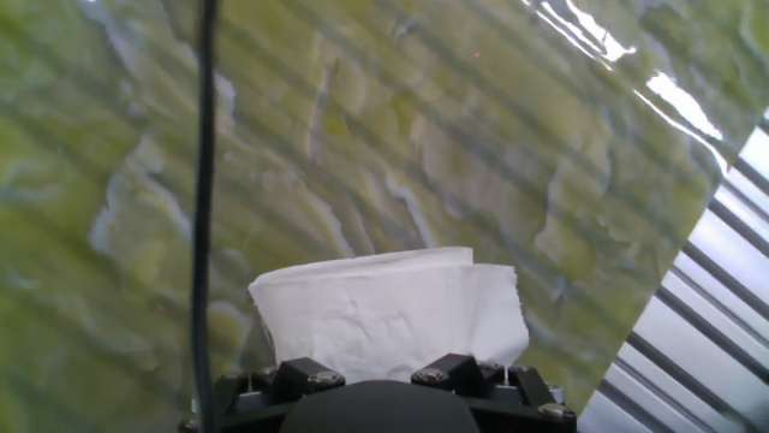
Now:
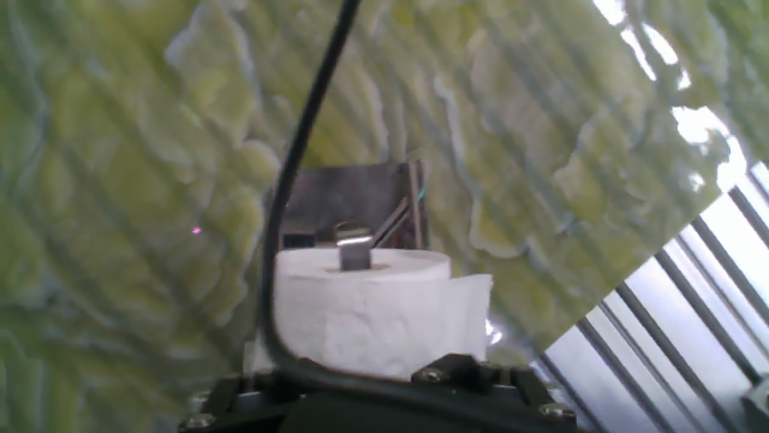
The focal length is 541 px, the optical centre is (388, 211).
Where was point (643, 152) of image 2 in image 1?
[616, 192]
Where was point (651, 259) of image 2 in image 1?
[653, 298]
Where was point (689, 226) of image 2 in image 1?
[681, 254]
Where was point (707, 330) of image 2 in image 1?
[724, 352]
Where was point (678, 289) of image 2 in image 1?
[686, 320]
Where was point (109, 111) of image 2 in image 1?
[48, 321]
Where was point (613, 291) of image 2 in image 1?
[624, 343]
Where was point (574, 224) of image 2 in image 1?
[568, 286]
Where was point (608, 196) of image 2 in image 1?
[594, 248]
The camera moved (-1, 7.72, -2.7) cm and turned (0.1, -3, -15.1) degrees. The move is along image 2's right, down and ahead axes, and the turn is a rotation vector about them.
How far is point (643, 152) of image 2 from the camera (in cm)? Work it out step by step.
Same point in image 1: (616, 192)
Lens distortion: small
With the camera's turn undone = (616, 192) rotated by (-0.1, 3, 15.1) degrees = (647, 258)
Disparity in y = 258 - 152 = 106 px
Pixels from centre = 258 - 211 = 47 px
Depth = (focal length × move down - pixels from centre × move ahead) / disparity = (541 × 7.72 - 47 × (-2.7)) / 106 = (4176.52 - (-126.9)) / 106 = 4303.42 / 106 = 40.6 cm
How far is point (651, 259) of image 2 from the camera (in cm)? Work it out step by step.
Same point in image 1: (653, 298)
Lens distortion: small
With the camera's turn undone = (653, 298) rotated by (-0.1, 3, 15.1) degrees = (656, 373)
Disparity in y = 373 - 259 = 114 px
Pixels from centre = 373 - 211 = 162 px
Depth = (focal length × move down - pixels from centre × move ahead) / disparity = (541 × 7.72 - 162 × (-2.7)) / 114 = (4176.52 - (-437.4)) / 114 = 4613.92 / 114 = 40.5 cm
